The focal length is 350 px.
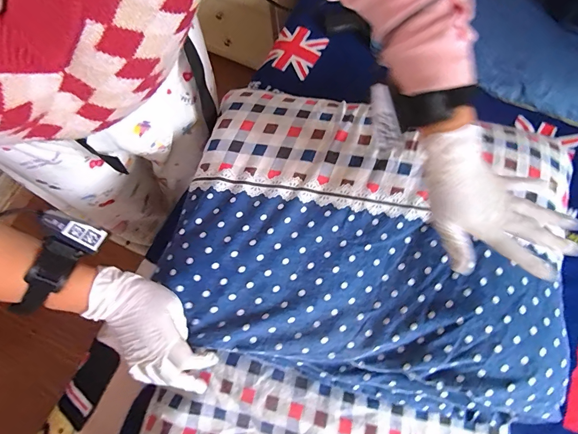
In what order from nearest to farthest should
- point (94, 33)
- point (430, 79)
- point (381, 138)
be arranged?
point (94, 33)
point (430, 79)
point (381, 138)

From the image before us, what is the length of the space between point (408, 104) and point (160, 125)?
1.186 ft

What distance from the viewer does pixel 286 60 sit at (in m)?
0.83

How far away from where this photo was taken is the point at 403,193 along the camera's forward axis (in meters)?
0.49

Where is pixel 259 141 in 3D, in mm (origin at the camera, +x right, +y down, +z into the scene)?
(-42, -113, 528)

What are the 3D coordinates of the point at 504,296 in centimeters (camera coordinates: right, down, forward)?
(27.5, 10.0, 43.6)

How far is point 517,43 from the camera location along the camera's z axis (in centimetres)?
72.1

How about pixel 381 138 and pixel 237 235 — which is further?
pixel 237 235

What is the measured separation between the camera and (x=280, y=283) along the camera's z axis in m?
0.47

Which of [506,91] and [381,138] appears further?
[506,91]

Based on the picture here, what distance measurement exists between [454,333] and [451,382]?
5.9cm

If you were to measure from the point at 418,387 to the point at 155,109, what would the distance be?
20.14 inches

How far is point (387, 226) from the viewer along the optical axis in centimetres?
48.6

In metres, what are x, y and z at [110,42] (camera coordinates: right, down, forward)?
(-0.119, -0.118, 0.243)

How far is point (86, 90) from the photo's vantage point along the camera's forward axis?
0.960 feet

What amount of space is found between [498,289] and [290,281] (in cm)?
26.7

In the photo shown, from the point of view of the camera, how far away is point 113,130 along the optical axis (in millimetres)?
486

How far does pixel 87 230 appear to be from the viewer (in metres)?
0.42

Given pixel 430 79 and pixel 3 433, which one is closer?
pixel 430 79

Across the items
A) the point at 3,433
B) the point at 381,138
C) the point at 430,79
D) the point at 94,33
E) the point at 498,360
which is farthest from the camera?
the point at 3,433

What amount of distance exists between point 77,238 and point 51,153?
0.17 m

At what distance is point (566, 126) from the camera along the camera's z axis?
72.6 cm

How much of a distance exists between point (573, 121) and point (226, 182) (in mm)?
747
